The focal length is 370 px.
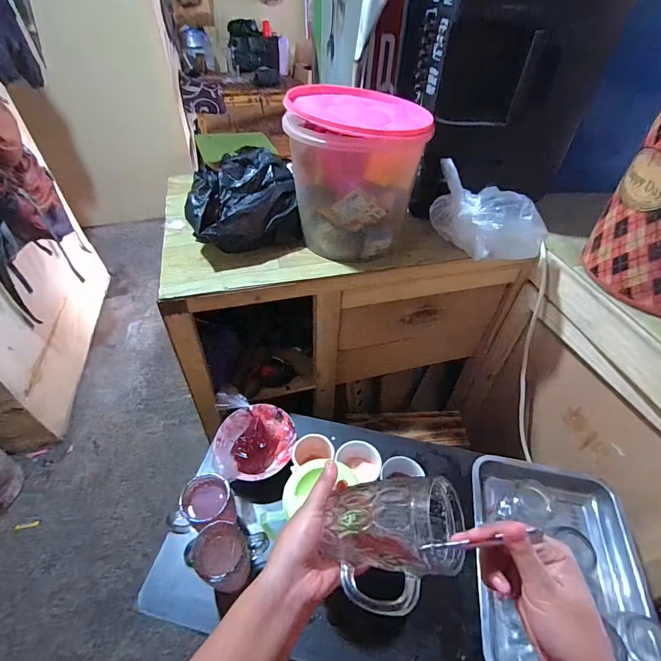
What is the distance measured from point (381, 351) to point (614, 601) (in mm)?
646

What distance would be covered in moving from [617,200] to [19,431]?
2042 millimetres

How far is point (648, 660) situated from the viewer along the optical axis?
20.97 inches

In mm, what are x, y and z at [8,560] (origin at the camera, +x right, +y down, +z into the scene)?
(-1134, 811, 1315)

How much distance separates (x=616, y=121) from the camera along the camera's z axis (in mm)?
870

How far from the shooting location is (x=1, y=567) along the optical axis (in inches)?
51.44

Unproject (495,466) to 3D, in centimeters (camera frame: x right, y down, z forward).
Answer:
(32.4, 26.8, 73.6)

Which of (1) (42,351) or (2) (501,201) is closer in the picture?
(2) (501,201)

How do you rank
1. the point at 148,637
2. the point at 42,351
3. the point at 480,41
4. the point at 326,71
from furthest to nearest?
the point at 42,351 → the point at 326,71 → the point at 148,637 → the point at 480,41

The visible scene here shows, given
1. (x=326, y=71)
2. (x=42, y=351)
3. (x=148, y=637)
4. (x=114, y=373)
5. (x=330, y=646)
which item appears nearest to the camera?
(x=330, y=646)

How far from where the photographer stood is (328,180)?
2.139 ft

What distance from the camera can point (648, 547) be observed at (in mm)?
678

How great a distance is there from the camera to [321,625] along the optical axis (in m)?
0.575

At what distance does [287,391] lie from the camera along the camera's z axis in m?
0.931

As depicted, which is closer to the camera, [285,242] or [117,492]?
[285,242]

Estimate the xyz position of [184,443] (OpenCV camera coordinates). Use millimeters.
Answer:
(-651, 502, 1662)

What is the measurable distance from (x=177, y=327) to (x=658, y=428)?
863mm

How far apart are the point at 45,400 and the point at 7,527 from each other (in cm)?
48.9

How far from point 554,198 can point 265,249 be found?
78.5 cm

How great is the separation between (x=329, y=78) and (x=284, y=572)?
1.610 m

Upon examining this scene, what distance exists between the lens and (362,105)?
687 mm

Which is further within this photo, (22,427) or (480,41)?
(22,427)

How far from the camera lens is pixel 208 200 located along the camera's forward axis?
0.693 metres
